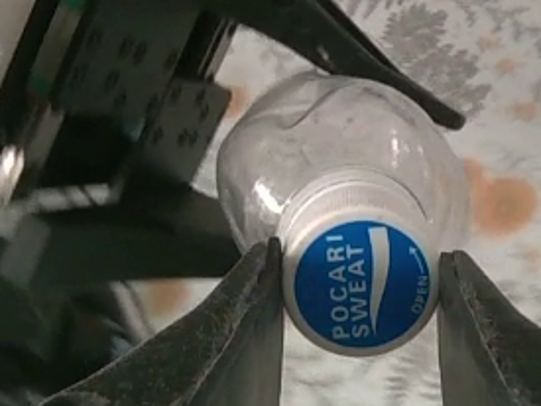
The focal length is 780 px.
- Is the blue label small enough across to fit a 1 cm opening? Answer yes or no.
- No.
- The blue label — depth? No need to be exact.
- Roughly 14 cm.
